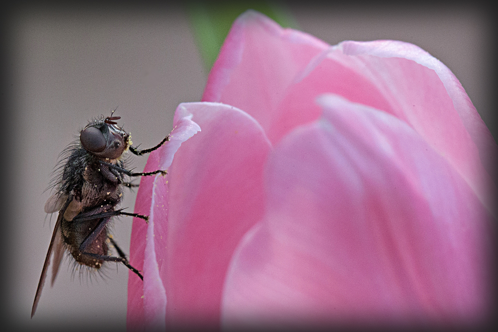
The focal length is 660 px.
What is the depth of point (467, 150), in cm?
2.1
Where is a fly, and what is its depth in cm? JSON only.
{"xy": [91, 198], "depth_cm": 2.9}
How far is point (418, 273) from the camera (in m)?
0.022
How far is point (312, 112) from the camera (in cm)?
2.5
